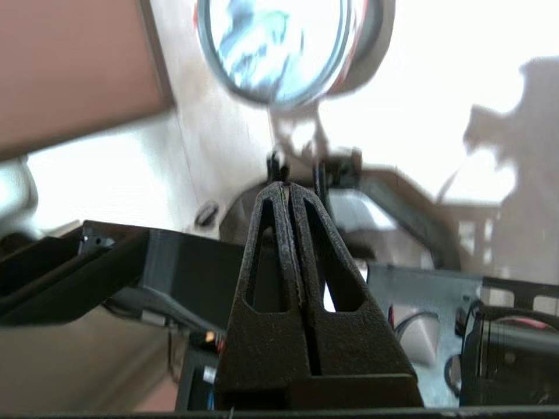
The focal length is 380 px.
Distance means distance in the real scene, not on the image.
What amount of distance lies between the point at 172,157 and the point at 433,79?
0.753 metres

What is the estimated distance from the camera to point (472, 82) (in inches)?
27.81

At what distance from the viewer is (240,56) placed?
62.1 centimetres

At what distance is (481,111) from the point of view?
717 mm

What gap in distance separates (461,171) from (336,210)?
0.304m

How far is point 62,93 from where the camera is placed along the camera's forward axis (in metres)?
0.786

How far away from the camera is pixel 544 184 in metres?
0.711

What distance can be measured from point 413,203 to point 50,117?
0.804 m

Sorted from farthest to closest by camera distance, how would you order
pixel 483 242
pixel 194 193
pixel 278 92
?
1. pixel 194 193
2. pixel 483 242
3. pixel 278 92

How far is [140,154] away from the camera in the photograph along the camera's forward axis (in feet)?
3.996

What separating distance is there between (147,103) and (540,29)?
0.858 m

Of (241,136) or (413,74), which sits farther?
(241,136)

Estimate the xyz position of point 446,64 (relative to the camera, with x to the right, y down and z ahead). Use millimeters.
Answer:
(310, -269, 715)

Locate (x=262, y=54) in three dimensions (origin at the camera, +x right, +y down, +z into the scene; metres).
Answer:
(-0.028, -0.256, 0.620)

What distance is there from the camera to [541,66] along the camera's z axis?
651mm

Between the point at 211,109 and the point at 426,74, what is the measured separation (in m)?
0.544

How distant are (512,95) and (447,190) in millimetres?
207

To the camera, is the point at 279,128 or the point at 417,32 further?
the point at 279,128

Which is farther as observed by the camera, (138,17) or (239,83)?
(138,17)

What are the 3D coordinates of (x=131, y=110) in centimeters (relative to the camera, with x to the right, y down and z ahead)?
(-38.2, -25.4, 94.8)

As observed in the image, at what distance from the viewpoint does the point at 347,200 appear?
63.4 centimetres

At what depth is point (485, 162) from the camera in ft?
2.449

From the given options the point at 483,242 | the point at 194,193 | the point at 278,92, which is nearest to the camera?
the point at 278,92
